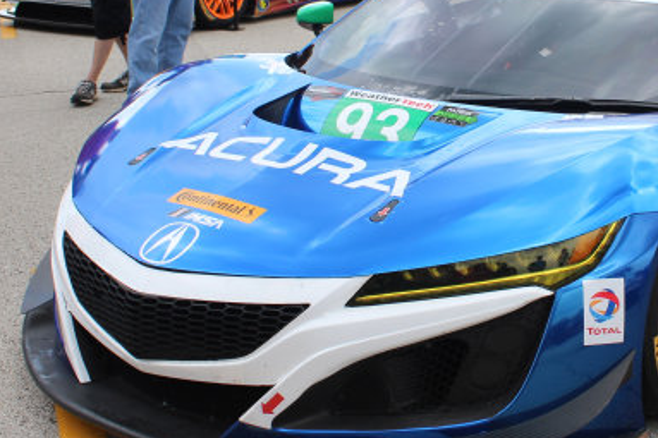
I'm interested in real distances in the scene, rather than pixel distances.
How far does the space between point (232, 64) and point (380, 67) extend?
660 mm

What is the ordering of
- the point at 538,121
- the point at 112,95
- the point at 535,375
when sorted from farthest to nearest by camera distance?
1. the point at 112,95
2. the point at 538,121
3. the point at 535,375

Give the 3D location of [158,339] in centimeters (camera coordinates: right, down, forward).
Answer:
(-41, 29, 285)

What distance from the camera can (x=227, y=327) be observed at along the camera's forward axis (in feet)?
9.04

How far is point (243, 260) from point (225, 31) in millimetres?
8048

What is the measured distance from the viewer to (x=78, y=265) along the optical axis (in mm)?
3165

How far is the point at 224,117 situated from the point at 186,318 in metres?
1.02

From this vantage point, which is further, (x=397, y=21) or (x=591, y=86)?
(x=397, y=21)

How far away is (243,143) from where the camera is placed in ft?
11.1

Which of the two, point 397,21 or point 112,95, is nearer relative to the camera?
point 397,21

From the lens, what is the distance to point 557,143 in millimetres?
3113

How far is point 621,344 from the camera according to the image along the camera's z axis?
2.81m

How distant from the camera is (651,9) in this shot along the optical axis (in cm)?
374

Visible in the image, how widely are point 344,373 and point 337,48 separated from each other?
181 cm

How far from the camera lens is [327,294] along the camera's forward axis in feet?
8.79

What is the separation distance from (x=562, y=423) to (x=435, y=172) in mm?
730

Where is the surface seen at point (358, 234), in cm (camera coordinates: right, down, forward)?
(7, 4, 280)

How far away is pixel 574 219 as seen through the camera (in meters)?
2.80

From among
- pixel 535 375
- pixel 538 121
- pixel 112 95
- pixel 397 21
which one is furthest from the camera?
pixel 112 95

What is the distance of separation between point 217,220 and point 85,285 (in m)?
0.42

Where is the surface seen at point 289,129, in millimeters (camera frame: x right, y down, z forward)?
(-119, -272, 3476)

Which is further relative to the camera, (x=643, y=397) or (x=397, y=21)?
(x=397, y=21)

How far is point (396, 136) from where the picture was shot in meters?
3.29
